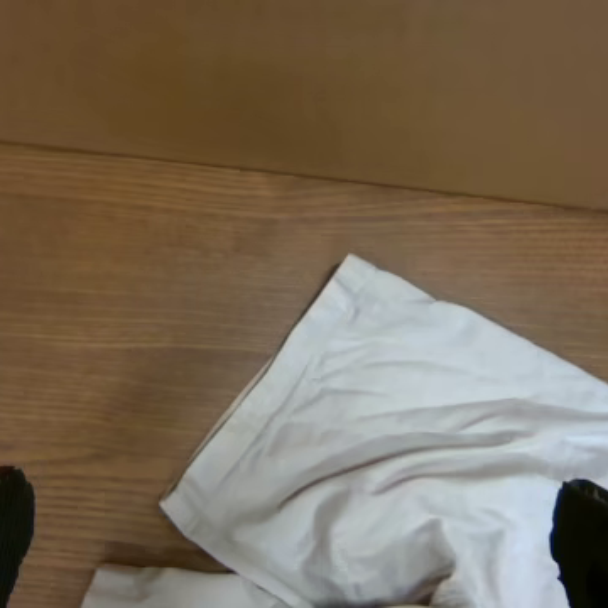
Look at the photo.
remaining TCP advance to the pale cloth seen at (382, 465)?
0.261 m
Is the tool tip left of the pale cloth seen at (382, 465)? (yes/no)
Yes
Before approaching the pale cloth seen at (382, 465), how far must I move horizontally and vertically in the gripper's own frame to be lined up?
Right by 0.068 m; down by 0.229 m
